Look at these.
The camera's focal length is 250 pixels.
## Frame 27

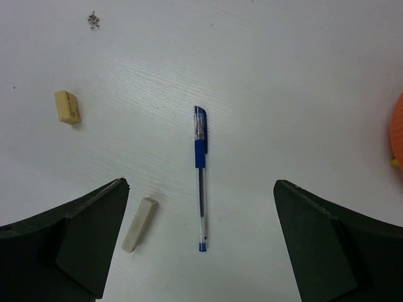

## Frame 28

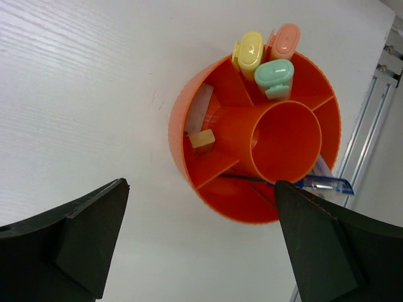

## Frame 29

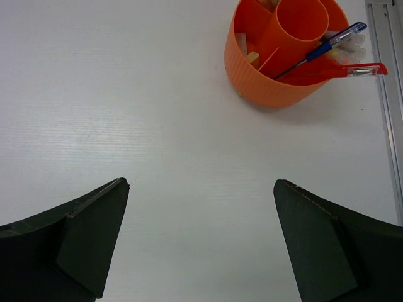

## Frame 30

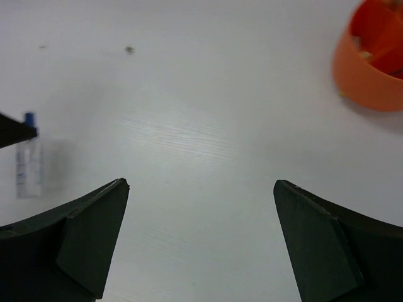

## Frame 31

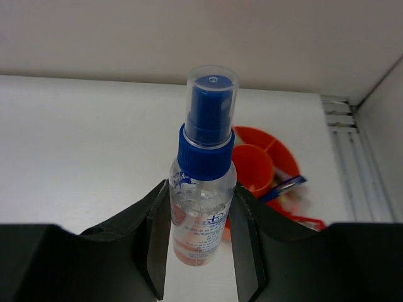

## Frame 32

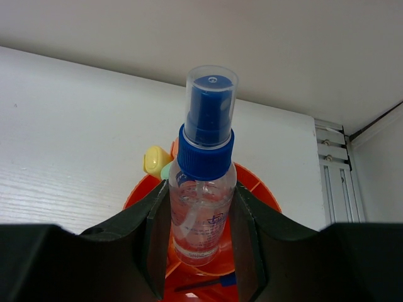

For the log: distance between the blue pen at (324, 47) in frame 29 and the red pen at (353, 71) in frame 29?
Roughly 0.043 meters.
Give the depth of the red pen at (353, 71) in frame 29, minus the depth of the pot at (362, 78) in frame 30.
-0.045 meters.
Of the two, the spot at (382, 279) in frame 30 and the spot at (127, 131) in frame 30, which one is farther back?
The spot at (127, 131) in frame 30.
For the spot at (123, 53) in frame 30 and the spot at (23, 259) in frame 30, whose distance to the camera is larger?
The spot at (123, 53) in frame 30.
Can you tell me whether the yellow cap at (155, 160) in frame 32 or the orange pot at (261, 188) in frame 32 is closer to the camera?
The yellow cap.
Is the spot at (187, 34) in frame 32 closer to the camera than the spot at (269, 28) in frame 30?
Yes.
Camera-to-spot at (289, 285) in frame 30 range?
Roughly 0.317 meters.
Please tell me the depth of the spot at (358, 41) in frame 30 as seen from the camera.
Roughly 0.367 meters.
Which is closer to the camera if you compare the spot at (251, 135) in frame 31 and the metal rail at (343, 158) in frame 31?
The spot at (251, 135) in frame 31.
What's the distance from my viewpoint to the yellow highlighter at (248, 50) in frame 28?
Roughly 0.148 meters.
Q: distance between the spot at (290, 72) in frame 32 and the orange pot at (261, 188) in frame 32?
Roughly 0.200 meters.
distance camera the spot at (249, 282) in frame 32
Roughly 0.082 meters.
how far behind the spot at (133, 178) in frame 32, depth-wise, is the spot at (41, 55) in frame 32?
Roughly 0.049 meters.
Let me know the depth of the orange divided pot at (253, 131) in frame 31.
Roughly 0.353 meters.
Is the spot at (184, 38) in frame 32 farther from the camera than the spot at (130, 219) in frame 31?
Yes.
